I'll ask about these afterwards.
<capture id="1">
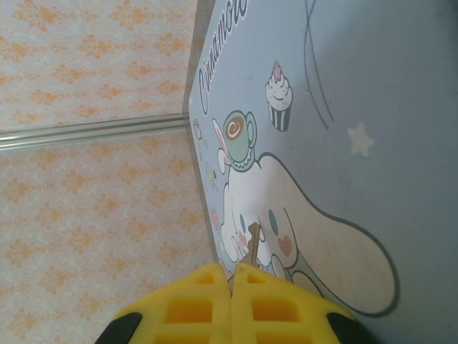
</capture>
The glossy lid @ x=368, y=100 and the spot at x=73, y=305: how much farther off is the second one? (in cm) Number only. 58.8
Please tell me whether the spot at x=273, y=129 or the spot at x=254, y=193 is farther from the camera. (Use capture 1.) spot at x=254, y=193
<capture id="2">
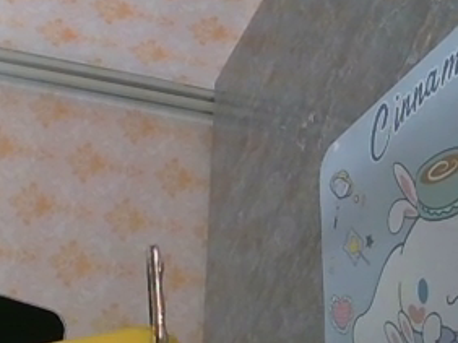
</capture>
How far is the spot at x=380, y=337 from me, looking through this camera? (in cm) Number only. 23.8
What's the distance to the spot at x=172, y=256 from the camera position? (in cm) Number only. 83.1
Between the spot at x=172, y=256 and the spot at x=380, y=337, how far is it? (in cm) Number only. 60.9
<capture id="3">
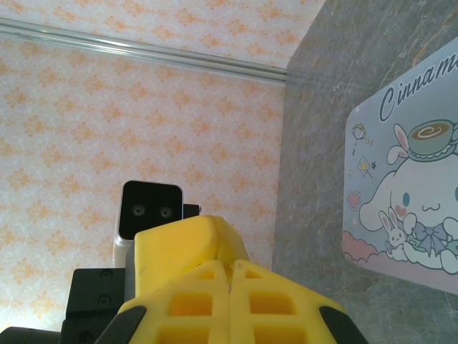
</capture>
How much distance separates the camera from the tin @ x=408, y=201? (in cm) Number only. 16.4
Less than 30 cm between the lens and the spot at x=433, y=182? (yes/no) Yes
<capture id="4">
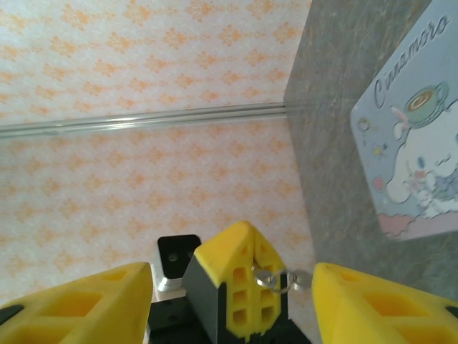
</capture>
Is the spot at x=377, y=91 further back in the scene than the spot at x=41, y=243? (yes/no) No
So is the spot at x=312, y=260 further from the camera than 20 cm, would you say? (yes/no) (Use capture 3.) Yes
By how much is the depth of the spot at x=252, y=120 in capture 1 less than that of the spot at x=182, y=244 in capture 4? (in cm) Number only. 13.5
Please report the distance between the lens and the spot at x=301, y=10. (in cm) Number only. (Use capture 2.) 59.2
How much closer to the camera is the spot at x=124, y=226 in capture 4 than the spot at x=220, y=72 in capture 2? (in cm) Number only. 11.7
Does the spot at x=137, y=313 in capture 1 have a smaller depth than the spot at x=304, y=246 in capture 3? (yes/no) Yes
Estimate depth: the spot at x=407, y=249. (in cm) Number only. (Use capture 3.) 16.0
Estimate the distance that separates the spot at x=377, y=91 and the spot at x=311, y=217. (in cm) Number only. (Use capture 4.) 48.7
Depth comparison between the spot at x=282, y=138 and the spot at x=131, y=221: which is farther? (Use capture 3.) spot at x=282, y=138
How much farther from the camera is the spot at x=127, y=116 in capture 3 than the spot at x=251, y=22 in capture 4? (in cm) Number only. 16.7
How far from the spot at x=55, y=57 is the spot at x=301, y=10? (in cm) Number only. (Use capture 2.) 41.0
